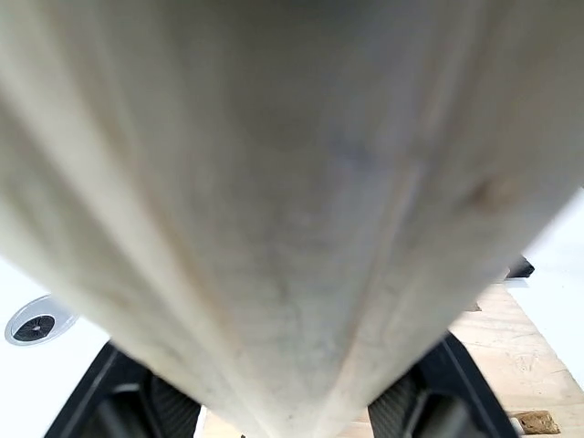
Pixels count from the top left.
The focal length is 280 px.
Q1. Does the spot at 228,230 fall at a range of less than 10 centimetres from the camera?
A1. yes

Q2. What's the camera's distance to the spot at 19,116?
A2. around 7 centimetres

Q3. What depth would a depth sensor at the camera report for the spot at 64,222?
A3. around 7 centimetres

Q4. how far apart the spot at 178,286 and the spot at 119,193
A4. around 2 centimetres

